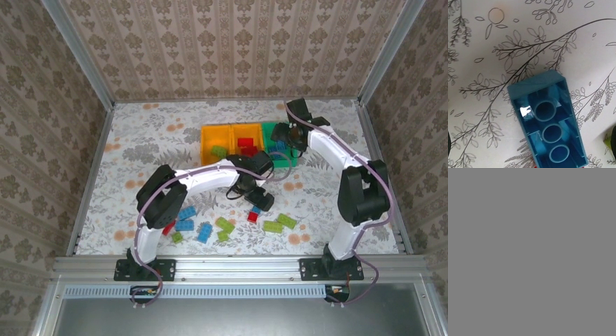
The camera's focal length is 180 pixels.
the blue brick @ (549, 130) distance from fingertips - 2 centimeters
